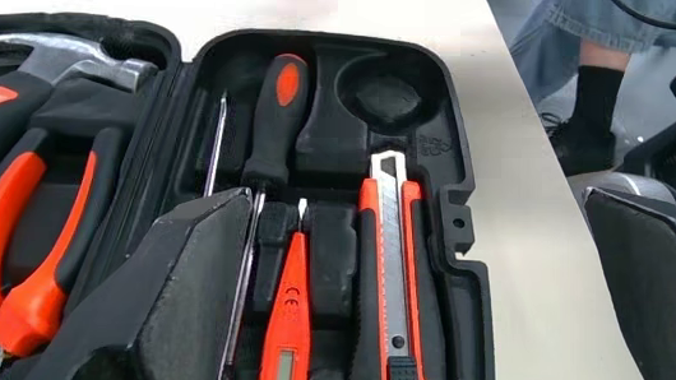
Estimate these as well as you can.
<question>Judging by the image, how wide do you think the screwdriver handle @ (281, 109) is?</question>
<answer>2.2 centimeters</answer>
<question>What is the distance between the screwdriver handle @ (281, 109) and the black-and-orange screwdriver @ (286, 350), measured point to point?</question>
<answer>11.5 centimeters</answer>
